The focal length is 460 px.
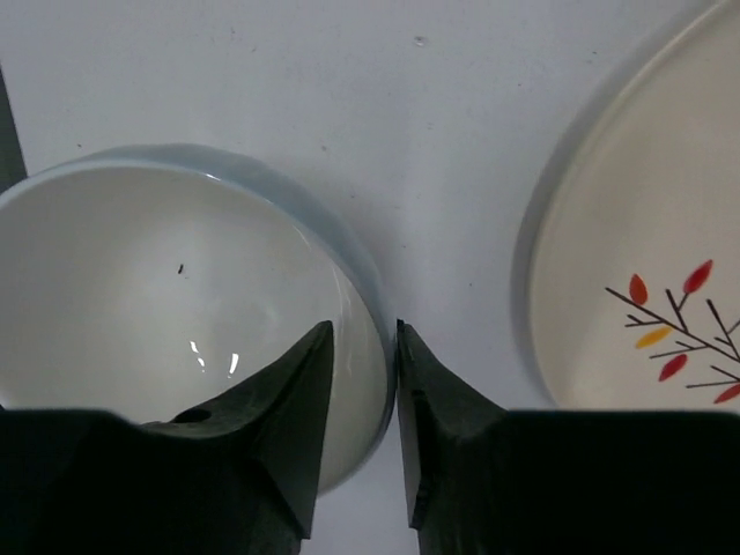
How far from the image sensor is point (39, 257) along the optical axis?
123mm

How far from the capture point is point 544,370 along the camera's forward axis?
0.587 feet

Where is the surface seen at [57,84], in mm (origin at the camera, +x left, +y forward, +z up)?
(109, 153, 65)

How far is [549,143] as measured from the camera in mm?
146

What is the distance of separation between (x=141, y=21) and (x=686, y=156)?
0.174 m

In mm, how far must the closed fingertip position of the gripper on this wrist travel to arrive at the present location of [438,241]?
44

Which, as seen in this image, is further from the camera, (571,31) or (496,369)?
(496,369)

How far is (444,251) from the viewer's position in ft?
0.549

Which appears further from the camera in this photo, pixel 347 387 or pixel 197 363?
pixel 197 363

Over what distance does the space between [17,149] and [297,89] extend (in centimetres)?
10.9

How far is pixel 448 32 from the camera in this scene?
0.440 ft

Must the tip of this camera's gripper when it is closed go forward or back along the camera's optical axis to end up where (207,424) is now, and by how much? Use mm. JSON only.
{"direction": "back", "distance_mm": 82}

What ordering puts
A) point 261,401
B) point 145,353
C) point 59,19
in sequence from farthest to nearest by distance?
1. point 145,353
2. point 59,19
3. point 261,401

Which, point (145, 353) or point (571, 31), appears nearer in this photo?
point (571, 31)

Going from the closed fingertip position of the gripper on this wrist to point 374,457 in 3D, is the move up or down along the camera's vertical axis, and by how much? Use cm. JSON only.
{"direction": "down", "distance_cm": 7.1}

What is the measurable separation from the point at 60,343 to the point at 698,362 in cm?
22.7

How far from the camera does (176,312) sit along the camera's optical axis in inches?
6.88

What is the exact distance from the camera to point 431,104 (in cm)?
14.4

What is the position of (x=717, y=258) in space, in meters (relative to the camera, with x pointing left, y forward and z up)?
(-0.115, 0.153, 0.006)

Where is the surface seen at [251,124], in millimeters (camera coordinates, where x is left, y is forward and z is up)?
(43, 153, 51)

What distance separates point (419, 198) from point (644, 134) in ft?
0.236

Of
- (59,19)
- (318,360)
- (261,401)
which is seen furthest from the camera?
(59,19)

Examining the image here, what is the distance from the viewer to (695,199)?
0.144m

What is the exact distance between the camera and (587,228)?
15.2cm

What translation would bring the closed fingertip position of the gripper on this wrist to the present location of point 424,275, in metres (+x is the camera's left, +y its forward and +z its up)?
(-0.023, 0.024, 0.018)

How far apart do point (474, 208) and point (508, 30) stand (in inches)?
2.18
